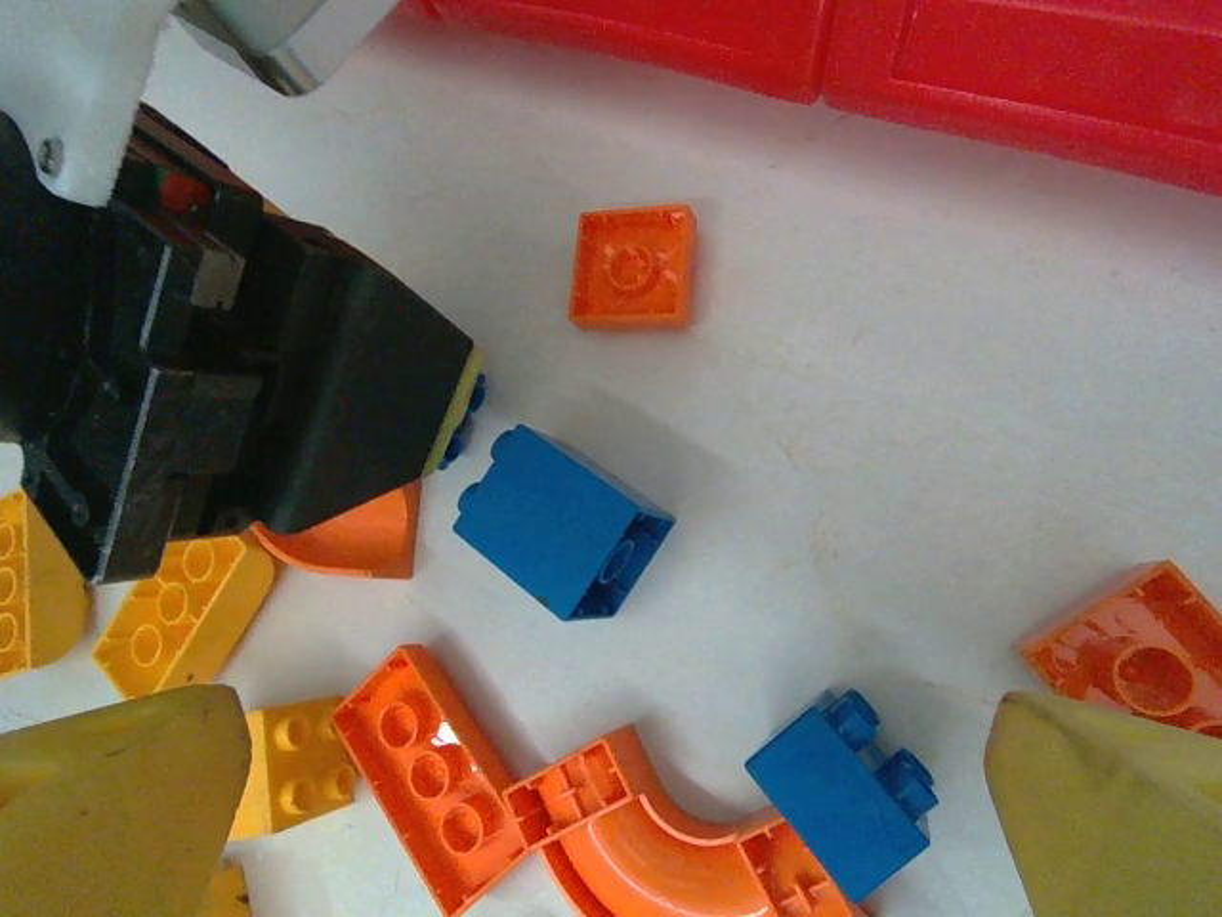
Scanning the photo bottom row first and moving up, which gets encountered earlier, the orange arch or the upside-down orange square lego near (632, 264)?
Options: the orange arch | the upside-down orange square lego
the orange arch
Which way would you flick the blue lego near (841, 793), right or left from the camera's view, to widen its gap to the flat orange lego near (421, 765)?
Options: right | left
right
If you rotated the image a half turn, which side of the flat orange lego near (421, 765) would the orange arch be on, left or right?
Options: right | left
left
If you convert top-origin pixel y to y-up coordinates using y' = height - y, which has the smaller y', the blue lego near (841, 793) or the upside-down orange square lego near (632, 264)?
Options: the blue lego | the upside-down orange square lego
the blue lego
